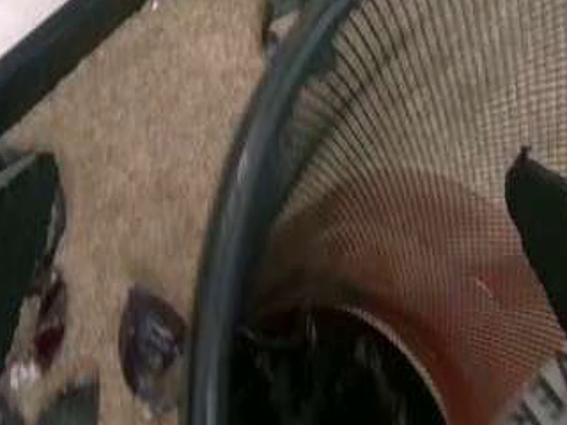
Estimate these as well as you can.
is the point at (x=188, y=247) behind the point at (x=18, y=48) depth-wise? Yes
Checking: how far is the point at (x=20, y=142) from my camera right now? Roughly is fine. 377 mm
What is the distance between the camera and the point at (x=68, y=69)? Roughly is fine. 394 mm
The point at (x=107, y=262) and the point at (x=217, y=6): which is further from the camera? The point at (x=217, y=6)
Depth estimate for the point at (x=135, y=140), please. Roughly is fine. 403 mm
